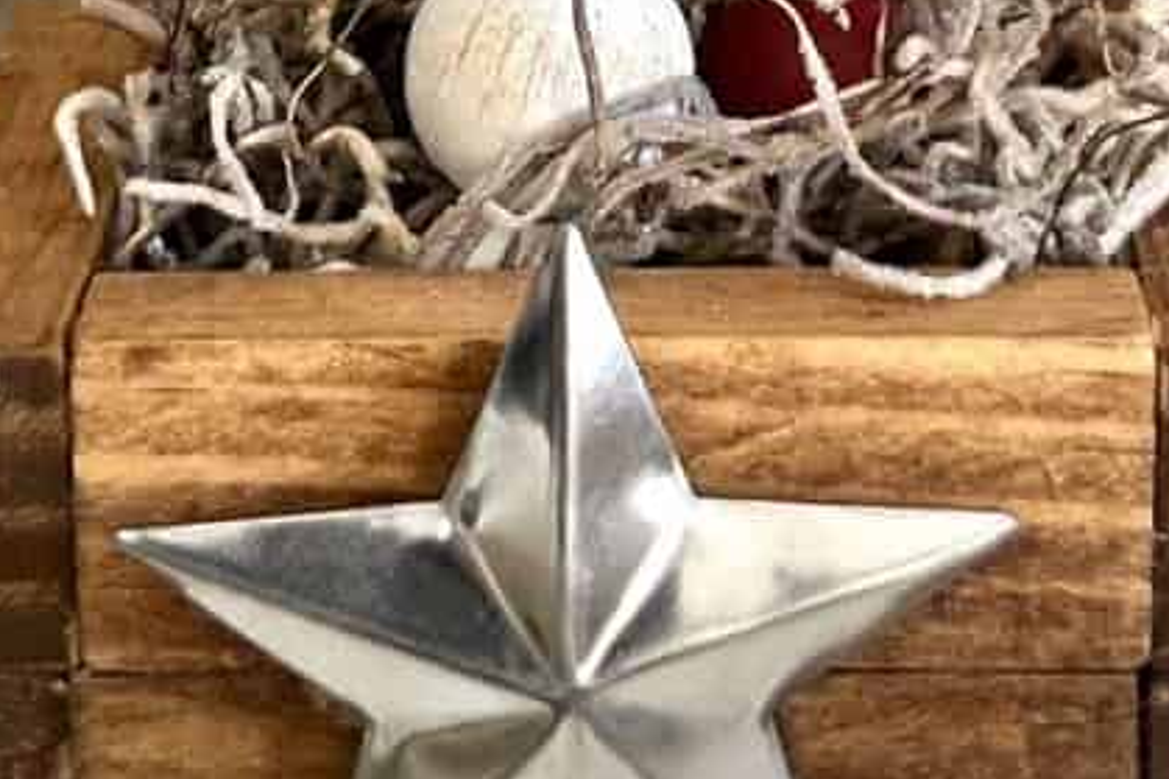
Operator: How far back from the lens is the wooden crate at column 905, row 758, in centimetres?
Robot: 39.8 centimetres
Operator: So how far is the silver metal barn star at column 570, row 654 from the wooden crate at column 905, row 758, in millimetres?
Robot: 27 millimetres
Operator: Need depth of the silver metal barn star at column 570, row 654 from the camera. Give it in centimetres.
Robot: 39.0 centimetres
